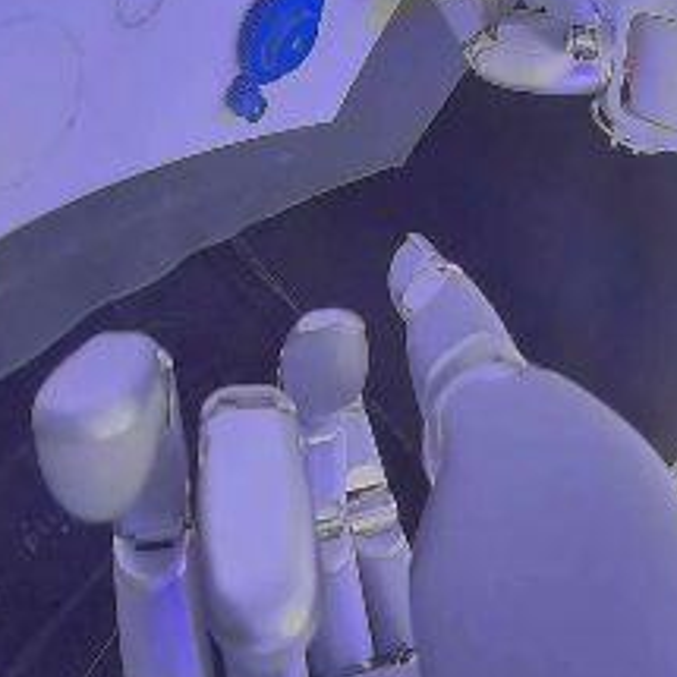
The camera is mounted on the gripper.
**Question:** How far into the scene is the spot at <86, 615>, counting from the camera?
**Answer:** That's 54.9 cm.

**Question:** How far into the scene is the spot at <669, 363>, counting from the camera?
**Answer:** That's 86.1 cm.

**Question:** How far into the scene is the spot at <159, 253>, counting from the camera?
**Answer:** That's 32.4 cm.

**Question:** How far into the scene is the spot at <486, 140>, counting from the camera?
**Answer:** That's 84.8 cm.

